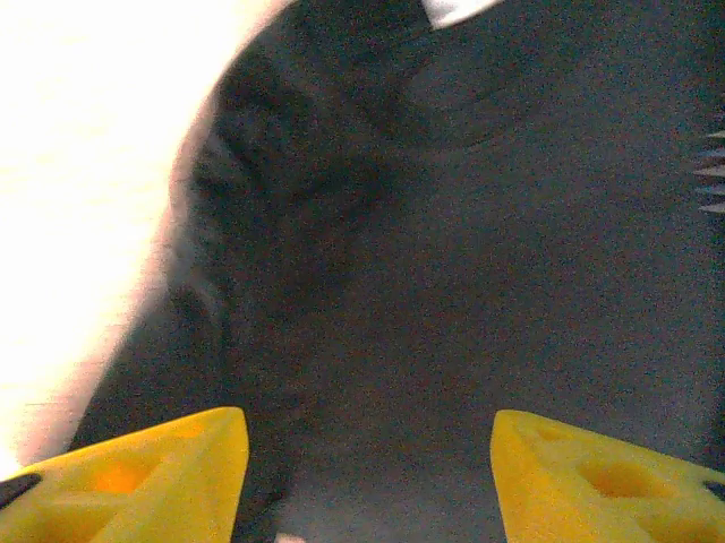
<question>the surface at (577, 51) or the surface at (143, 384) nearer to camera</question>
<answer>The surface at (143, 384).</answer>
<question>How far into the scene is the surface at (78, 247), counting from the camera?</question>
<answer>18.3 centimeters.</answer>
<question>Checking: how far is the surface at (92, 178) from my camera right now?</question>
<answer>17.8 centimeters.</answer>
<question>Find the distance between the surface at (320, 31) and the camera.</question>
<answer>19.7 centimeters.</answer>
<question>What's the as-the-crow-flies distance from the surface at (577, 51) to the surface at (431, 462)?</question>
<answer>25.3 centimeters.</answer>
